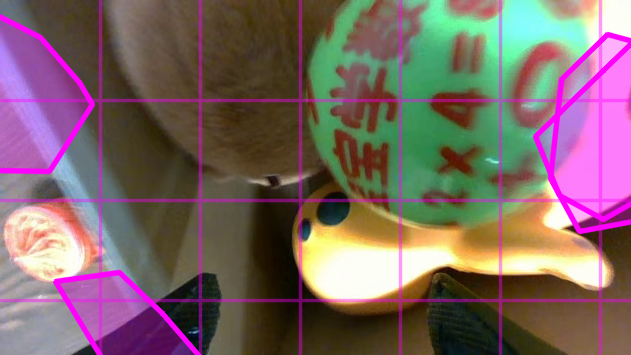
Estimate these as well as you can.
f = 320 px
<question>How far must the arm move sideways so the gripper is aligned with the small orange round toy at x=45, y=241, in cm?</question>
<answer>17.0 cm to the left</answer>
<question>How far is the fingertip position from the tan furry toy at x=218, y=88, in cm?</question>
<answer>approximately 6.4 cm</answer>
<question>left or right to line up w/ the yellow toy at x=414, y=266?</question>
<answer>right</answer>
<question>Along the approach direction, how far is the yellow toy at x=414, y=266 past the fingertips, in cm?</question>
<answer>approximately 1.2 cm</answer>
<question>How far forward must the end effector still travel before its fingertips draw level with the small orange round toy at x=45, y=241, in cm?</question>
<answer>approximately 8.9 cm</answer>
